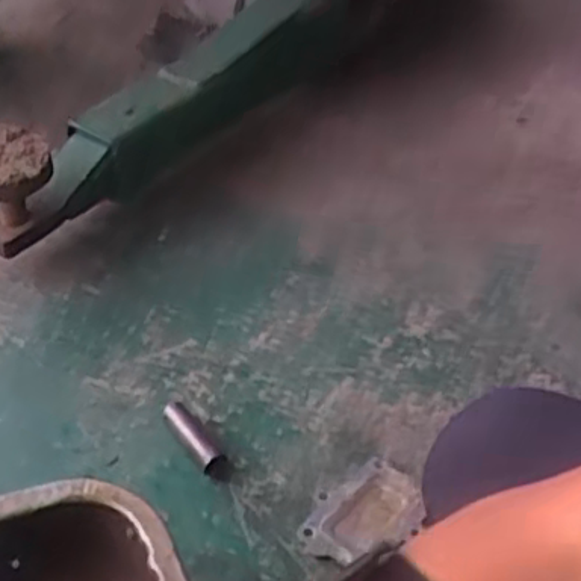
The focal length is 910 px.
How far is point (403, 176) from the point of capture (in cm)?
130.2

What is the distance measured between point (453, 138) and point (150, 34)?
0.480 meters

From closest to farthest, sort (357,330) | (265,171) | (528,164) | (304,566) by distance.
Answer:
(304,566), (357,330), (265,171), (528,164)

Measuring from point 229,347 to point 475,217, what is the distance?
0.499m

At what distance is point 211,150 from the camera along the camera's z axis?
3.665 ft

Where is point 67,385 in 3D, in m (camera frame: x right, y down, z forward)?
(-0.229, 0.097, 0.915)

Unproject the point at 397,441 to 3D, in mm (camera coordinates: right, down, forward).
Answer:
(105, 151, 933)

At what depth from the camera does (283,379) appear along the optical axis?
96.0 cm

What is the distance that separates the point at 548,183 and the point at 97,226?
1.928 ft

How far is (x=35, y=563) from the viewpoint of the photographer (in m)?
0.685

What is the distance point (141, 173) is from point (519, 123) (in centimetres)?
62.7

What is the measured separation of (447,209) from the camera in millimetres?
1298

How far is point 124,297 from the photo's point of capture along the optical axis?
1027 millimetres

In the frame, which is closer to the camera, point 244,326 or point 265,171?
point 244,326

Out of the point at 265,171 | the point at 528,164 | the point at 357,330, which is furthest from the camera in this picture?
the point at 528,164

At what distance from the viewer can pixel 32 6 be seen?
4.640 feet

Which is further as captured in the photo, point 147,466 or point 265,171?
point 265,171

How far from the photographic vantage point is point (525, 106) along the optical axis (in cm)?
143.6

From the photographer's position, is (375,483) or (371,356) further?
(371,356)

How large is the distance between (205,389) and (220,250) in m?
0.234

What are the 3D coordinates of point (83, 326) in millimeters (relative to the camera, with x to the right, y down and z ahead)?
(-229, 40, 991)

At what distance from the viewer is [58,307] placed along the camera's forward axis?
99.9 centimetres

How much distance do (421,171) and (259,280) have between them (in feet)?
1.200
